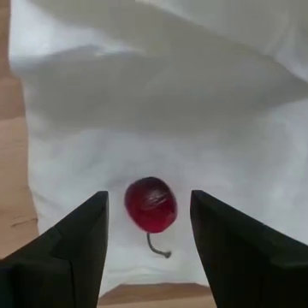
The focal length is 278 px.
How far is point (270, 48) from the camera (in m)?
0.103
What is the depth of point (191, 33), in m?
0.101
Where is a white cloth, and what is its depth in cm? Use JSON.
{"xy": [207, 128], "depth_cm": 11.6}
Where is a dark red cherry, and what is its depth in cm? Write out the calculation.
Pixel: (149, 203)
Endpoints: (140, 226), (177, 204)
Span in the image = sqrt((177 - 140)**2 + (226 - 204)**2) = 43 px
Actual span ~ 1.9 cm
Depth = focal length * actual span / span in the image = 278 * 1.9 / 43 = 12.3 cm
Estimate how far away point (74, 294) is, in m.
0.060
